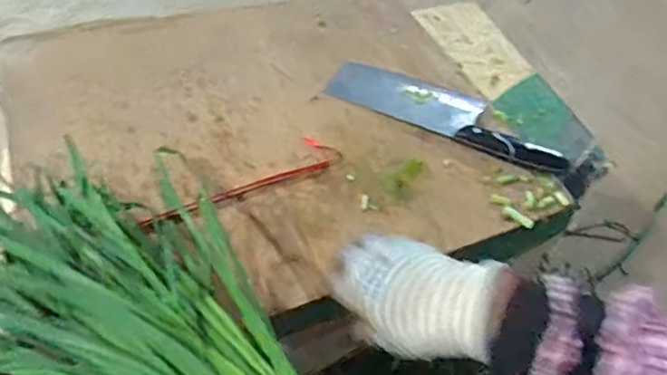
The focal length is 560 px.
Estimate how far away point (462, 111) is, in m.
0.65
